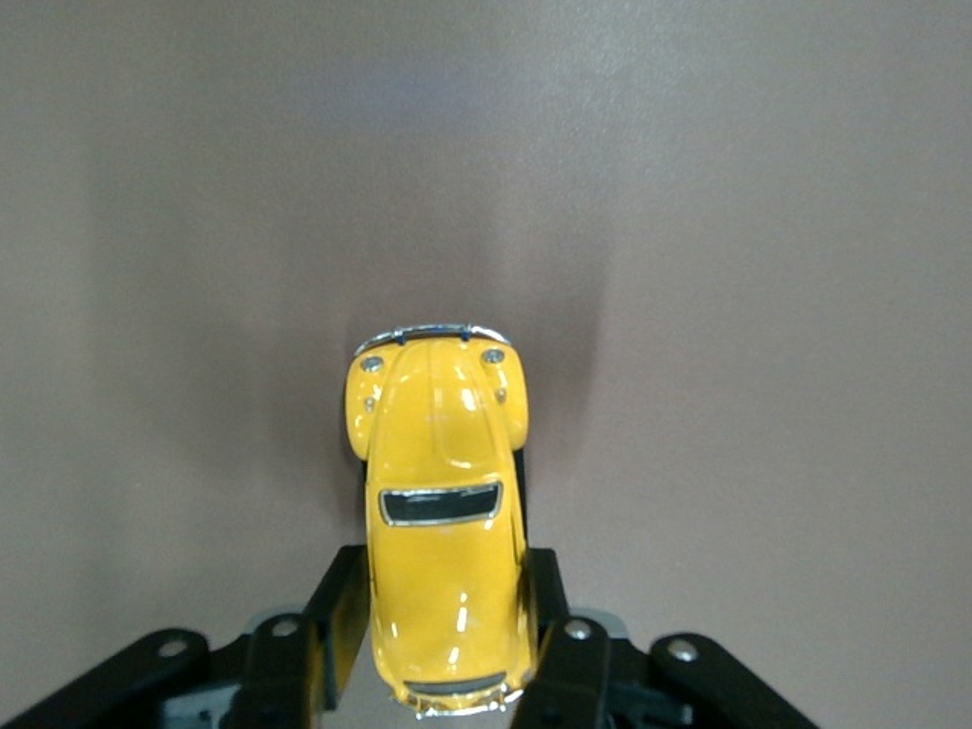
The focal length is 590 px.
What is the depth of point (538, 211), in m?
0.155
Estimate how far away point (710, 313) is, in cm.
16.3
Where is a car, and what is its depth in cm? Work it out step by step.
Location: (436, 413)
Edge pixels: (367, 523), (523, 516)
Apparent size = √((523 - 367)² + (523 - 516)²) = 156 px
Actual size ≈ 3.7 cm
Distance from the camera = focal length × actual size / apparent size = 590 × 3.7 / 156 = 14.0 cm
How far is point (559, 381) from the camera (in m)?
0.162
